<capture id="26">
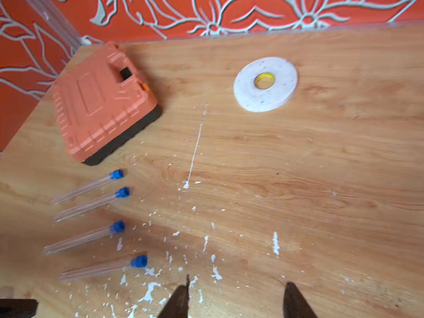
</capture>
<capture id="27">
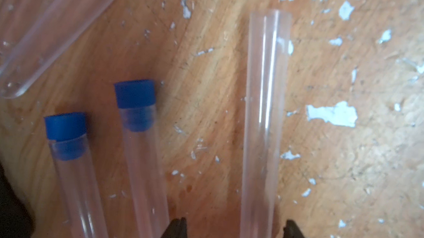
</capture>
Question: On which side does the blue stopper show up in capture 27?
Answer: left

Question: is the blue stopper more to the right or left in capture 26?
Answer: left

